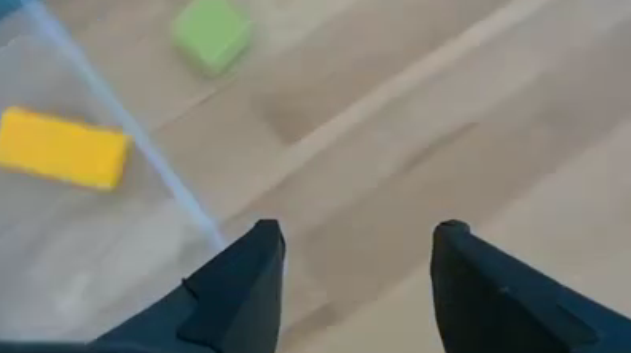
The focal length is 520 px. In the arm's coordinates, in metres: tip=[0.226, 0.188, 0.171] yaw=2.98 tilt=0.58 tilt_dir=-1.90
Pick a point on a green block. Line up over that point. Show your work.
Green block: pixel (212, 30)
Going straight down, the gripper lands at: (292, 267)
Error right in the picture: about -0.043 m
Error up in the picture: about 0.114 m
Picture right, in the arm's axes = (cos(yaw), sin(yaw)) = (cos(2.98), sin(2.98)) = (-0.987, 0.161)
Picture up, in the arm's axes = (-sin(yaw), cos(yaw)) = (-0.161, -0.987)
Move = error right * picture right + error up * picture up = -0.043 * (-0.987, 0.161) + 0.114 * (-0.161, -0.987) = (0.024, -0.119) m
Target = tip + move = (0.226, 0.188) + (0.024, -0.119) = (0.250, 0.069) m
Distance to move = sqrt(0.024^2 + (-0.119)^2) = 0.121 m
Lined up already (within 0.02 m)? 0.121 >= 0.02, so no
